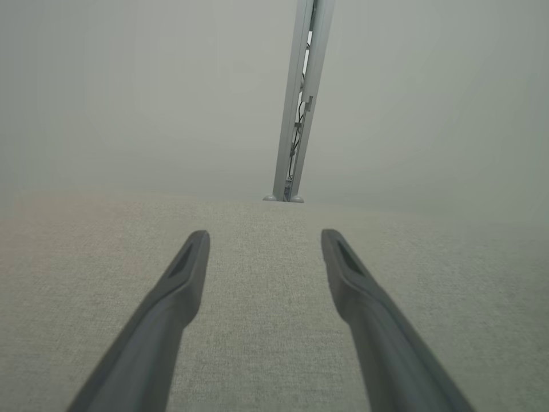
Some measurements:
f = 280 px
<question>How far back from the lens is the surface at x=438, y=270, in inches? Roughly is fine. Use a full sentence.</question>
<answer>The distance from the camera to the surface at x=438, y=270 comes out to 12 inches.</answer>
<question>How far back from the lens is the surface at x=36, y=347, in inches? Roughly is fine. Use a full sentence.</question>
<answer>The distance from the camera to the surface at x=36, y=347 comes out to 7 inches.</answer>
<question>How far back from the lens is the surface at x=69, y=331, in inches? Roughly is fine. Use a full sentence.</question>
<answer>The distance from the camera to the surface at x=69, y=331 comes out to 8 inches.</answer>
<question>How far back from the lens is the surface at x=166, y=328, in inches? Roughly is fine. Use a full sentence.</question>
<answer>The distance from the camera to the surface at x=166, y=328 comes out to 3 inches.</answer>
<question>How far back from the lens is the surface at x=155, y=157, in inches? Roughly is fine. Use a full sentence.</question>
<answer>The distance from the camera to the surface at x=155, y=157 comes out to 27 inches.</answer>
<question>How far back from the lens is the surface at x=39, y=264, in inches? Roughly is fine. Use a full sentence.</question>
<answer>The distance from the camera to the surface at x=39, y=264 comes out to 10 inches.</answer>
